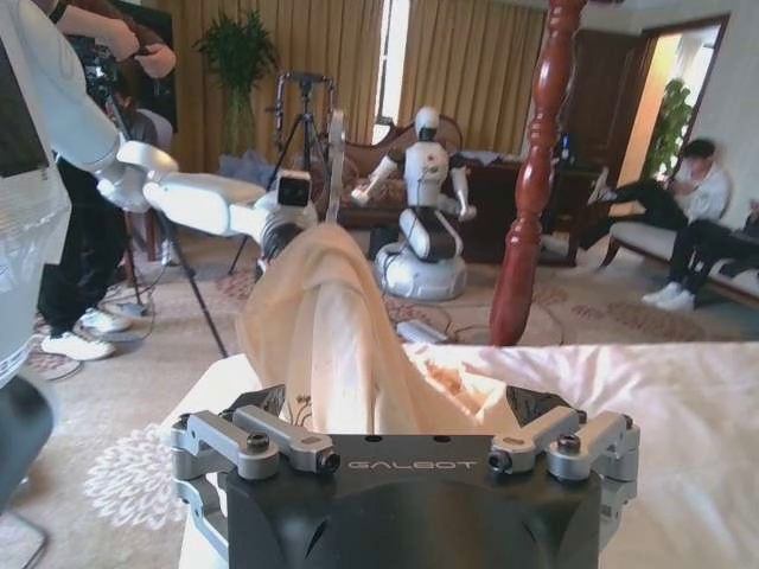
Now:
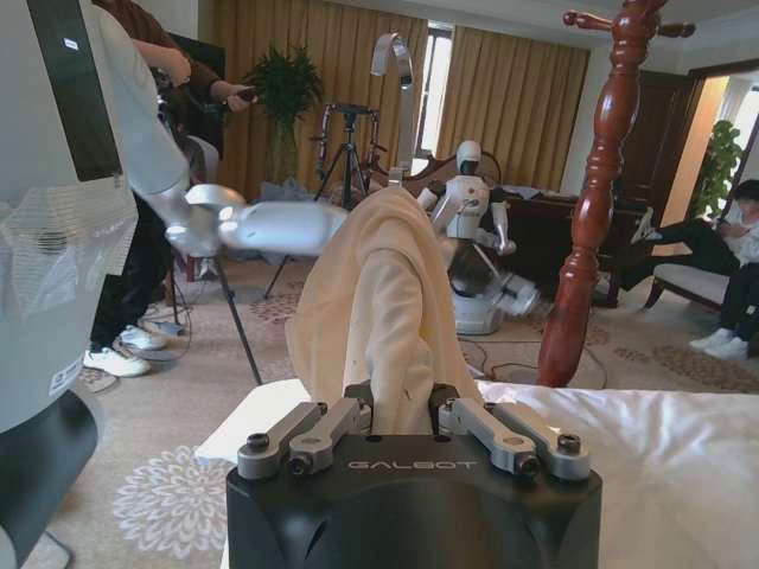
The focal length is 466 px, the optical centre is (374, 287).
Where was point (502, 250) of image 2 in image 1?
[462, 216]
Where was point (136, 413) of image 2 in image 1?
[103, 395]
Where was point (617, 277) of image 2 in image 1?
[575, 238]
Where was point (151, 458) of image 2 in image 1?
[120, 438]
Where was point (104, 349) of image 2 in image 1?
[65, 333]
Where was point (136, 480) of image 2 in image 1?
[107, 460]
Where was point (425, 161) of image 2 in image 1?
[386, 129]
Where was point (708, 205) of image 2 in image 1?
[662, 164]
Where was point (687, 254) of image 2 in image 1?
[641, 212]
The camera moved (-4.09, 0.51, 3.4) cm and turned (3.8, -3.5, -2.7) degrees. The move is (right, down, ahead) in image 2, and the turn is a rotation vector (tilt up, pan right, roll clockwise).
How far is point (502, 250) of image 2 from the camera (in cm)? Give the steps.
In image 1: (462, 216)
Lens distortion: small
With the camera's turn undone = (462, 216) rotated by (-3.8, 3.5, 2.7) degrees = (494, 252)
Parallax in x = 494 - 502 = -8 px, too small to triangulate
Depth by eye ≈ 303.8 cm
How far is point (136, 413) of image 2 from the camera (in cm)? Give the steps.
In image 1: (103, 395)
Lens distortion: small
With the camera's turn undone = (103, 395) rotated by (-3.8, 3.5, 2.7) degrees = (130, 412)
Parallax in x = 130 - 136 = -6 px, too small to triangulate
Depth by eye ≈ 170.3 cm
